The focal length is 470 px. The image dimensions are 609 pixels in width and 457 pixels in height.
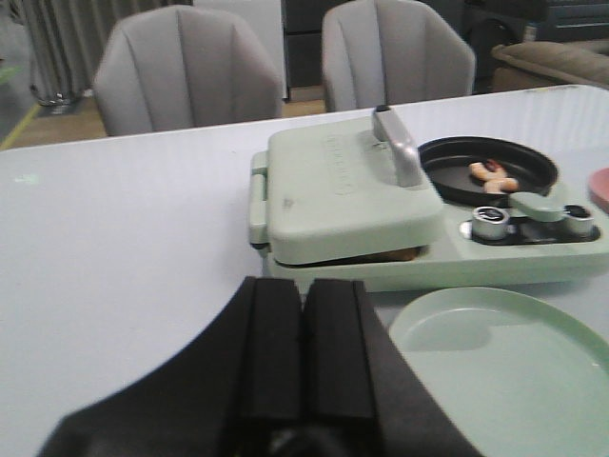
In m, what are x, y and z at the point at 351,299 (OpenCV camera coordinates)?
(0.010, 0.021, 0.105)

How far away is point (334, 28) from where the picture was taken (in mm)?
1316

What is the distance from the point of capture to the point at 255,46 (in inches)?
49.47

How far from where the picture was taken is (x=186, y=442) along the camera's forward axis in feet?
0.197

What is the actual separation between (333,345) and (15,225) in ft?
2.159

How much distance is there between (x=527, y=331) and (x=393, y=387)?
0.391 meters

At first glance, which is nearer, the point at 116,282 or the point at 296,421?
the point at 296,421

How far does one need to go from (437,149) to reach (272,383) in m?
0.570

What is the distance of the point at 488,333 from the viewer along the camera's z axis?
413mm

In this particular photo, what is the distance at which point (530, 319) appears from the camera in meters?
0.423

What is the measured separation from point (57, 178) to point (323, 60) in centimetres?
79.0

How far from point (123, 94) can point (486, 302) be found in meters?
1.053

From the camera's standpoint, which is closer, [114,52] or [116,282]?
[116,282]

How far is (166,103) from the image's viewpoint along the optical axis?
1282 millimetres

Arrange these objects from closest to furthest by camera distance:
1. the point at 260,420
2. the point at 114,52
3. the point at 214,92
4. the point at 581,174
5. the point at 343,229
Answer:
the point at 260,420 → the point at 343,229 → the point at 581,174 → the point at 114,52 → the point at 214,92

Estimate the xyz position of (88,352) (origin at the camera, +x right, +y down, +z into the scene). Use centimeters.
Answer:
(-19.5, 13.0, 42.2)

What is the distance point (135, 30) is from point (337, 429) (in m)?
1.326

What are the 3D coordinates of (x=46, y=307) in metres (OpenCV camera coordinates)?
(-0.262, 0.102, 0.476)

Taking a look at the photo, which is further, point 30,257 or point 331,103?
point 331,103

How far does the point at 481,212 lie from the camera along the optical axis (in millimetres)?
458

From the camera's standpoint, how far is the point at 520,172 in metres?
0.575

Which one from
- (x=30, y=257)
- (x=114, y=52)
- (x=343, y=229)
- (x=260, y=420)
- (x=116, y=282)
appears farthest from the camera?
(x=114, y=52)

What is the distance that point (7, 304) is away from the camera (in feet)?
1.587
